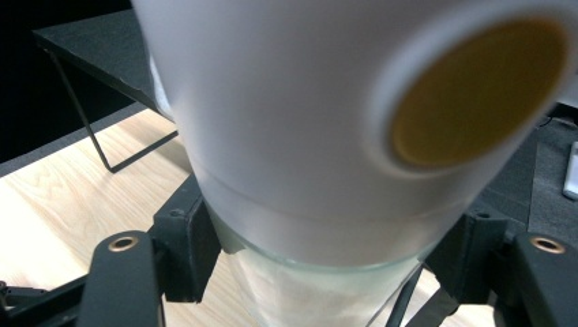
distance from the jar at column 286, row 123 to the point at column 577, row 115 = 248.4 centimetres
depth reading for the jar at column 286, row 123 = 4.1 centimetres
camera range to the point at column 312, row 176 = 4.7 centimetres
